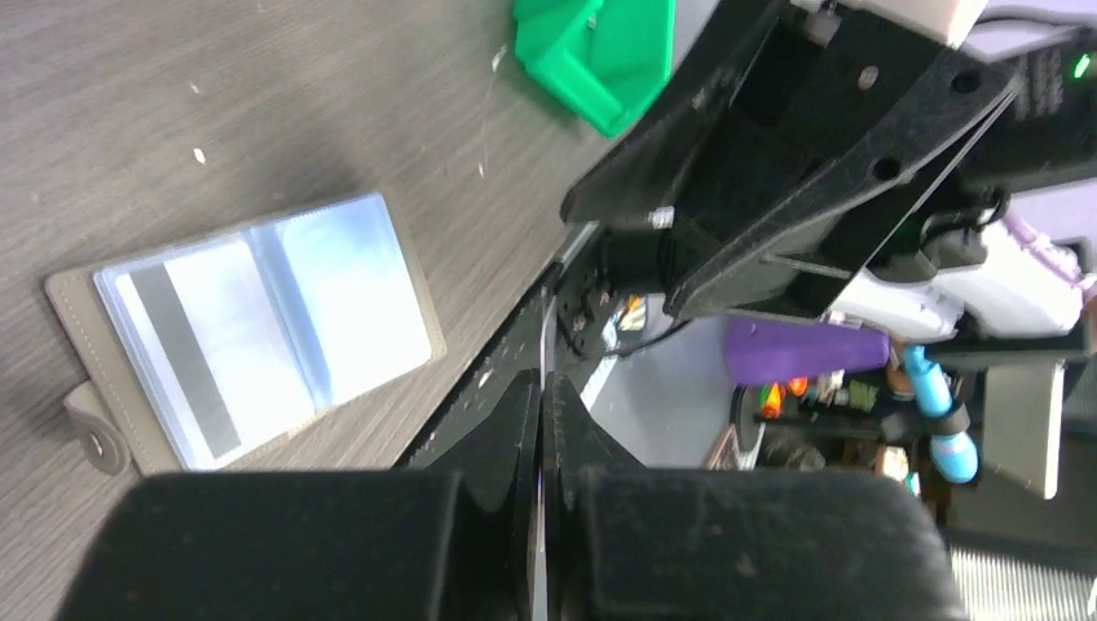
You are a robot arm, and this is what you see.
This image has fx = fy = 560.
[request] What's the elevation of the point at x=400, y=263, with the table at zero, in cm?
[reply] It's 2.5 cm up.
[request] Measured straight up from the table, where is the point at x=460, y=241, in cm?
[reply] Its height is 0.0 cm.
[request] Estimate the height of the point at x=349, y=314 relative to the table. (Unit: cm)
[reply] Its height is 1.9 cm.
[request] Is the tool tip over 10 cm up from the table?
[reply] yes
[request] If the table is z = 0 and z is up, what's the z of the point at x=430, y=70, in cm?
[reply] It's 0.0 cm up.
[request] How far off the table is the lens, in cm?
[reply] It's 26.8 cm up.
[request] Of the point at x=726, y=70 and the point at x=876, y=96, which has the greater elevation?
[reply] The point at x=876, y=96 is higher.
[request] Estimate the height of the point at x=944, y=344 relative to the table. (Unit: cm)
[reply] It's 26.3 cm up.
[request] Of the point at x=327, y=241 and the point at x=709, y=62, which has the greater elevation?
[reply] The point at x=709, y=62 is higher.
